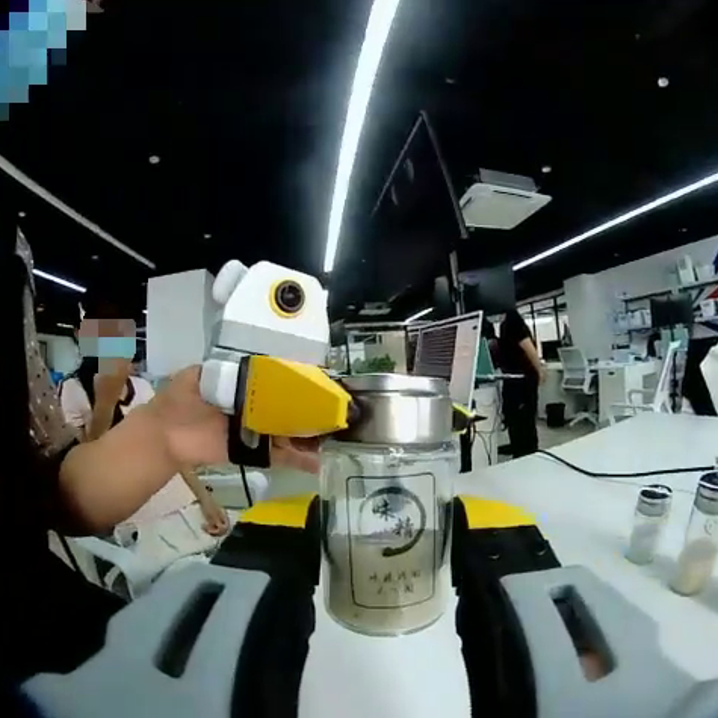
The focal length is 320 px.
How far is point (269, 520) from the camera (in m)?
0.082
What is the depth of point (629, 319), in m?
4.311
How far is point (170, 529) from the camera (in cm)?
53.1
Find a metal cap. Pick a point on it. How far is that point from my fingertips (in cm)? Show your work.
Where the fingertips would meet: at (412, 484), depth ≈ 12.8 cm
Metal cap: at (401, 408), depth ≈ 8.9 cm
Ahead = object depth − fingertip depth = 8.9 − 12.8 = -3.9 cm
Right of the fingertips ≈ -0.7 cm
Down from the fingertips ≈ -4.0 cm
Total distance = √(ahead² + right² + down²) = √((-3.9)² + (-0.7)² + (-4.0)²) = 5.6 cm
